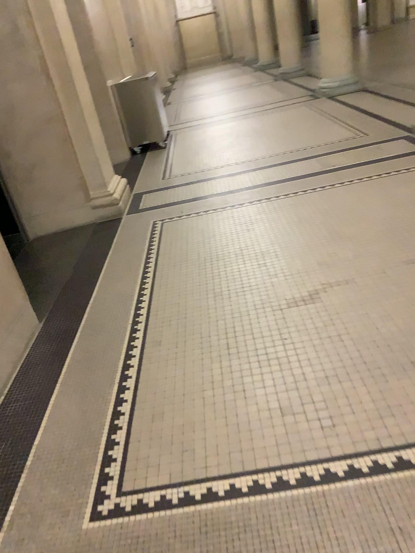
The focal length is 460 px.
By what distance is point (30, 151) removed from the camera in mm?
4008

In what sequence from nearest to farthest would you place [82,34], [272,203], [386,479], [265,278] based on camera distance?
[386,479] → [265,278] → [272,203] → [82,34]

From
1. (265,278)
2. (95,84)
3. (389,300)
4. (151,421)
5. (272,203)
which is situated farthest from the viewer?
(95,84)

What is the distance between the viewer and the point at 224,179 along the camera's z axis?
4812 mm

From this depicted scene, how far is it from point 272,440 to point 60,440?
34.3 inches

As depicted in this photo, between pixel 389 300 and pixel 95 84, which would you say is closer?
pixel 389 300

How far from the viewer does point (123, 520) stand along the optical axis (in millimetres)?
1500

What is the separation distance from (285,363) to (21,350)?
4.70 ft

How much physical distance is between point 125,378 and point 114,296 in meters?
0.87

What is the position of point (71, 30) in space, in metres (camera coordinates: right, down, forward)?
(-1.19, -2.11, 4.01)

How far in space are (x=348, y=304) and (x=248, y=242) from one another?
43.6 inches

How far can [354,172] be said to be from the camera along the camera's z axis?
4172mm

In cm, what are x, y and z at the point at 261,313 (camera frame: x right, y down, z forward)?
(29, 23, 243)

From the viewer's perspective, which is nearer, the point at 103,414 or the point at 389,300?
the point at 103,414

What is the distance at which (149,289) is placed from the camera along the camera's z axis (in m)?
2.92

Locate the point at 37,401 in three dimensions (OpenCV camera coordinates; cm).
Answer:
(-79, 61, 214)

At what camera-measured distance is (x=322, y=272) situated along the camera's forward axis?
268 centimetres

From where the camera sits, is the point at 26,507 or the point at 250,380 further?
the point at 250,380

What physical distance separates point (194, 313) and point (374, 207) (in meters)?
1.70

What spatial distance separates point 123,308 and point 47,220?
196cm

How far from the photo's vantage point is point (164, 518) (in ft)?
4.85

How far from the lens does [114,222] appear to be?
4320 mm

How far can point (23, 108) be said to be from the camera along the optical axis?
3.87 m
